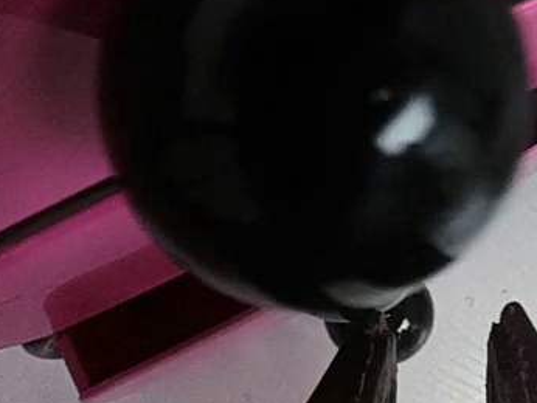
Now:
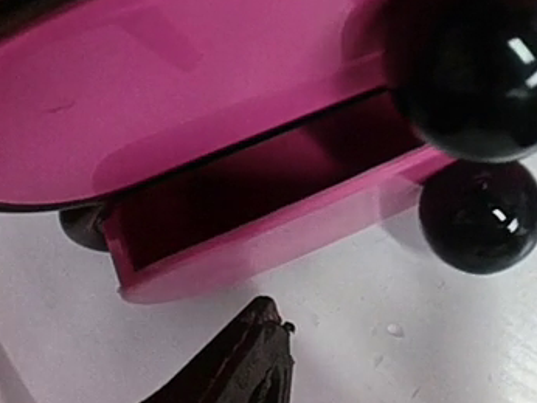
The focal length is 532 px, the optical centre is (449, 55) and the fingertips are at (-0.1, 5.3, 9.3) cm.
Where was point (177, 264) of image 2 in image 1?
[126, 378]
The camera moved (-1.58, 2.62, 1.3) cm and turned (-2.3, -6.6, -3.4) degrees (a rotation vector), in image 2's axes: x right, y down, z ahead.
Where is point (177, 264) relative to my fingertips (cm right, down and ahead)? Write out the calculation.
Same point in image 1: (126, 378)
Lens distortion: too large to triangulate
Depth ~ 9.4 cm
Right of the camera ~ -5.6 cm
Down from the camera ~ 4.3 cm
From the fingertips = (right, down, depth) - fingertips = (-5.6, 4.3, 9.4) - (-0.1, 5.3, 9.3) = (-5.5, -1.0, 0.1) cm
Between the fingers? no
